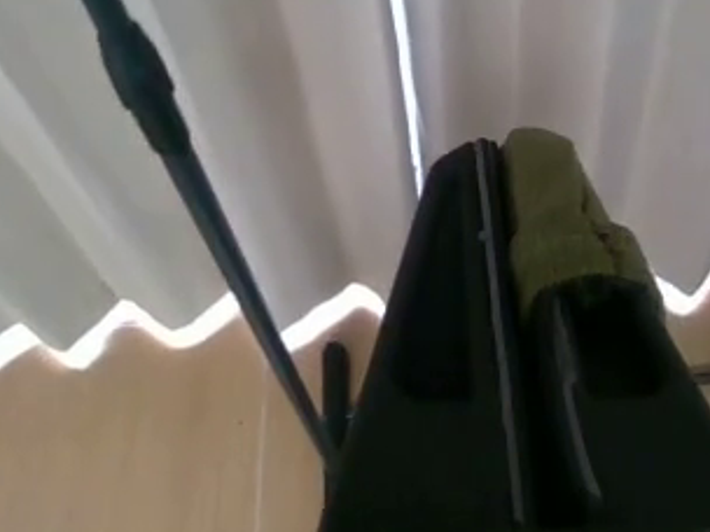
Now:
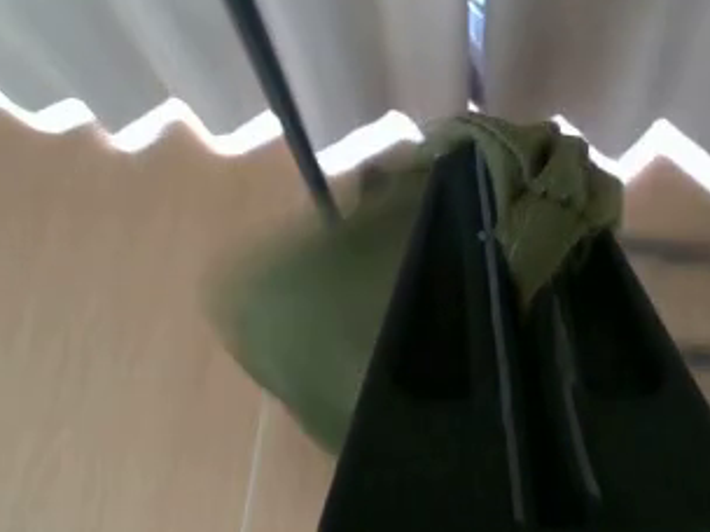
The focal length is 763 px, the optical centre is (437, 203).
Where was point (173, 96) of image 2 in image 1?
[123, 299]
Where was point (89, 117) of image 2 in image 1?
[33, 342]
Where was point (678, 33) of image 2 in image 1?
[616, 169]
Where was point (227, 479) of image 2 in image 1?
out of view
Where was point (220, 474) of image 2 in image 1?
out of view
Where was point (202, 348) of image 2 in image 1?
out of view
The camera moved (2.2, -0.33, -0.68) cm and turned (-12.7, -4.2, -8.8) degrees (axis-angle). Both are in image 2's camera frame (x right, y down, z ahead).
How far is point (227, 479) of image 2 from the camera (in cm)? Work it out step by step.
Same point in image 1: out of view, so can't triangulate
Depth ≈ 105.9 cm
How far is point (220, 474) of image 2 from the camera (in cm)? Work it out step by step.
Same point in image 1: out of view, so can't triangulate
Depth ≈ 106.2 cm
